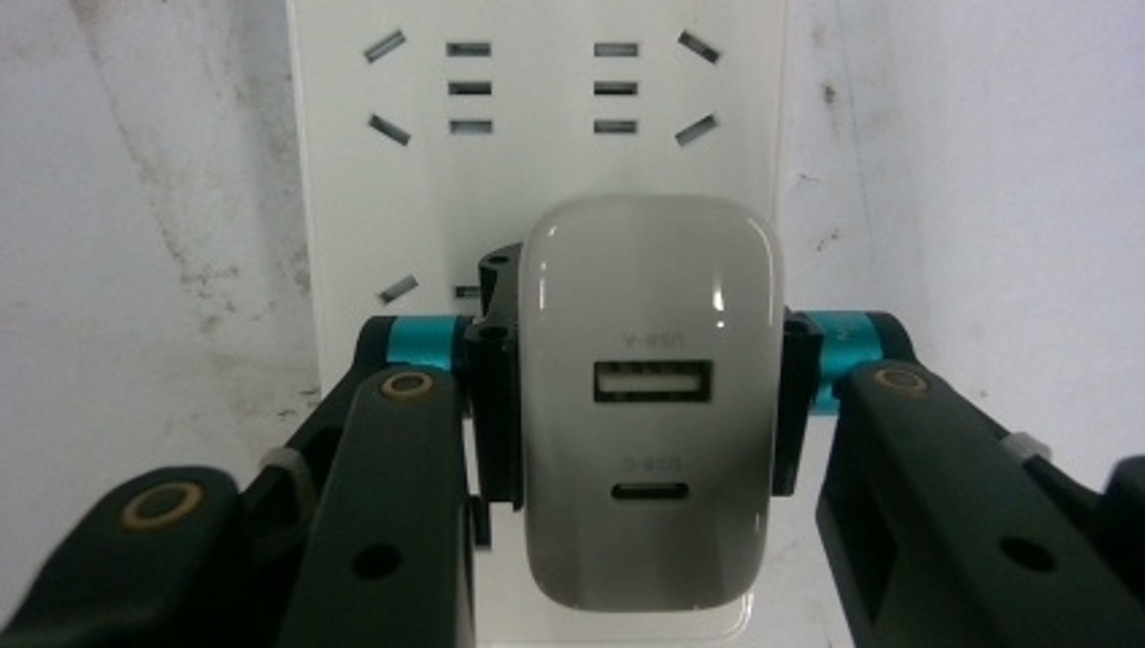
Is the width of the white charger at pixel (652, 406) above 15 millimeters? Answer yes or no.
Yes
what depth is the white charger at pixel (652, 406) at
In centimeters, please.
8.2 centimeters
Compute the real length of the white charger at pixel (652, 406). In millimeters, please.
60 millimeters
